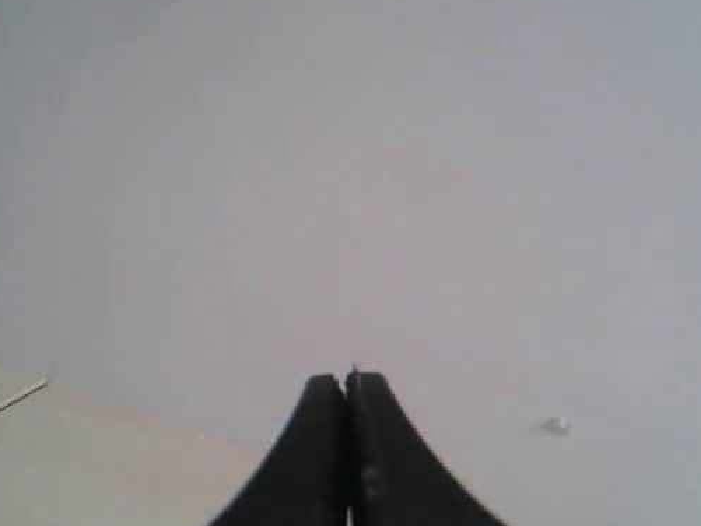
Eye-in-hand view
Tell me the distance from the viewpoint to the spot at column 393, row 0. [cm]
Roughly 57.8 centimeters.
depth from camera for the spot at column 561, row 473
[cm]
Its depth is about 66.6 centimeters.
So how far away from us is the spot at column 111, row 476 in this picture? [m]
The camera is 0.597 meters from the spot at column 111, row 476.
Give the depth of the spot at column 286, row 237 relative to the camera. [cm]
Close to 64.6 centimeters.
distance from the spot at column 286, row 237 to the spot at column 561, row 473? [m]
Best guess: 0.343 meters.
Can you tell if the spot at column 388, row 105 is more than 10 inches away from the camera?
yes
